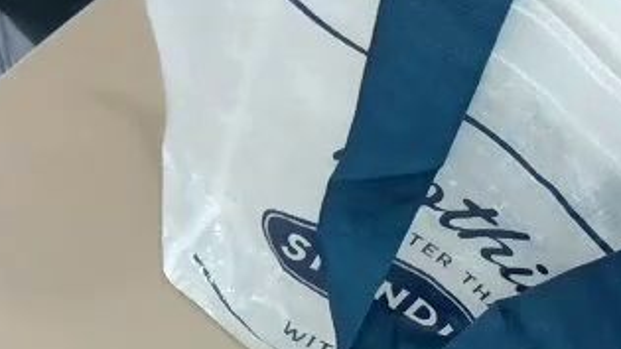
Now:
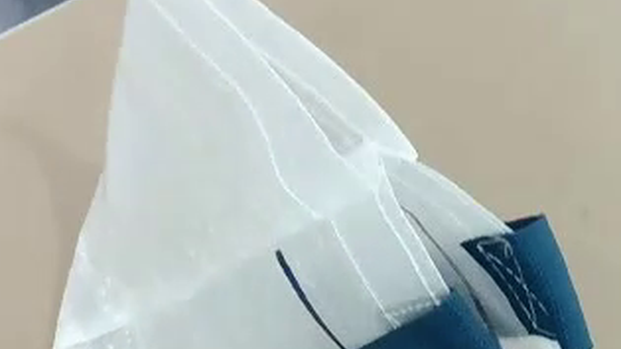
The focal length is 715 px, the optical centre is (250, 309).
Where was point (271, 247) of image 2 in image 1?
out of view
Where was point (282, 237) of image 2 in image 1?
out of view
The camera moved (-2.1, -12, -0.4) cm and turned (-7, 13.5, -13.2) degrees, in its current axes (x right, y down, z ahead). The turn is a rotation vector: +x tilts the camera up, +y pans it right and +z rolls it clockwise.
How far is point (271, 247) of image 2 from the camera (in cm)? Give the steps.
Same point in image 1: out of view, so can't triangulate
Estimated depth ≈ 21.7 cm
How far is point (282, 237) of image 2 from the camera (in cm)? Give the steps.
Same point in image 1: out of view, so can't triangulate
Estimated depth ≈ 21.0 cm
